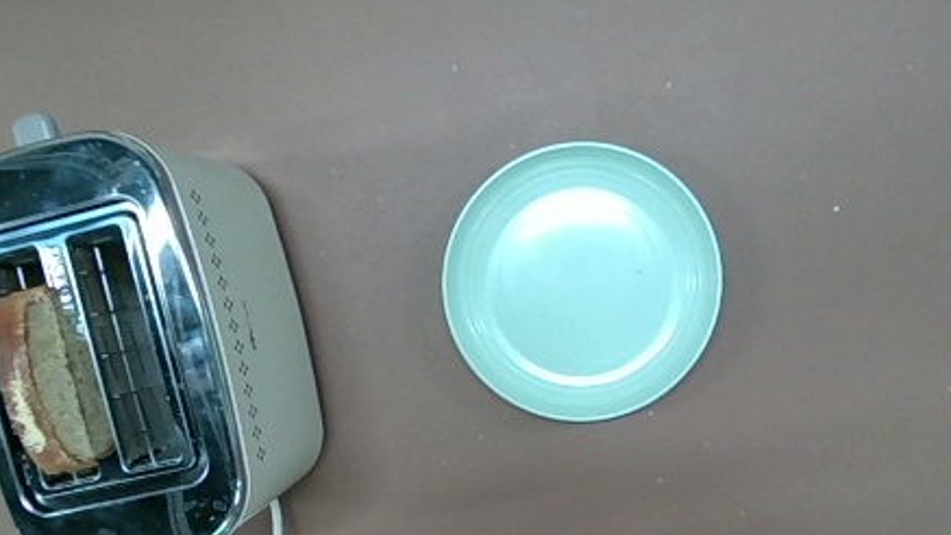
If you were aiming the camera, would you swing it right or left to put the toaster dead centre? Answer: Left.
When the toaster is dragged toward the photo's centre, which side of it leads, left or right? Answer: Right.
